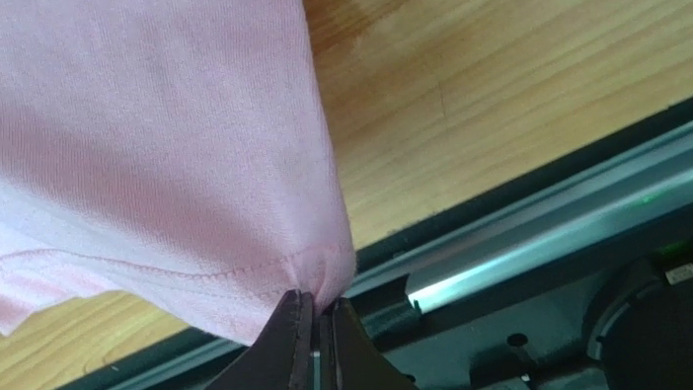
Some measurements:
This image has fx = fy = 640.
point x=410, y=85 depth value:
16.3cm
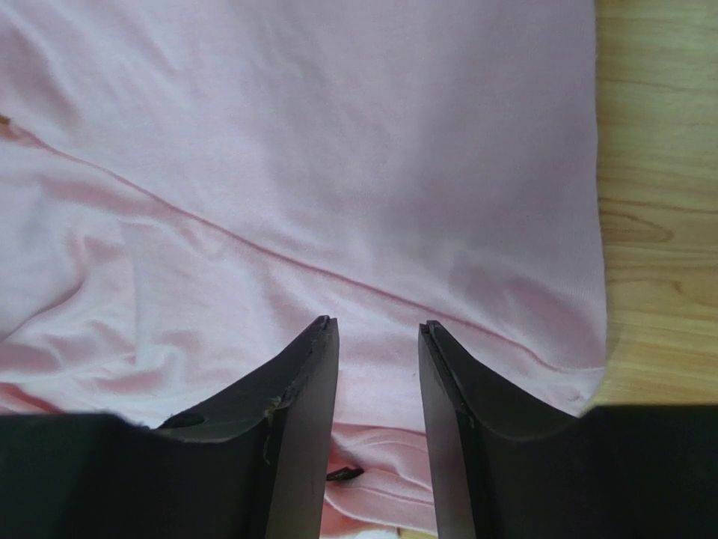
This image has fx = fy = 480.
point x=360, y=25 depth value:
11.3cm
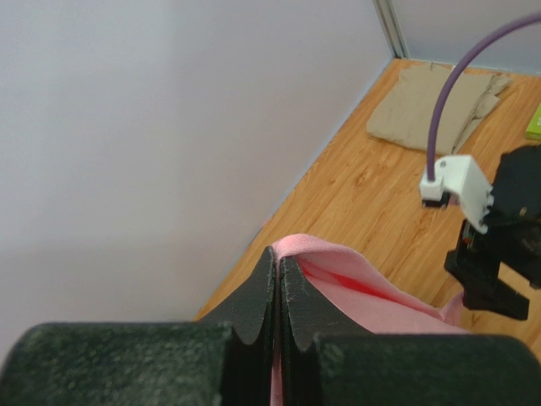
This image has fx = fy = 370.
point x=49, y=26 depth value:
51.1cm
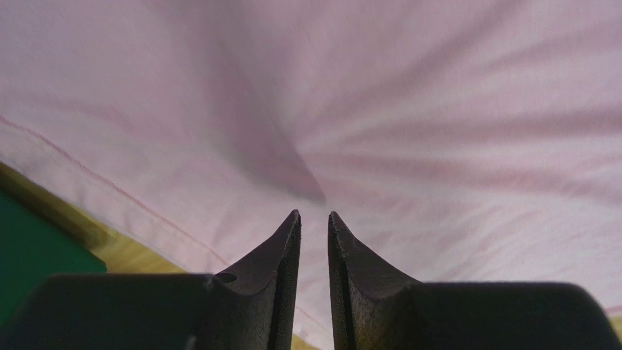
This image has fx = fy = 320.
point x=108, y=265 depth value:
19.9cm
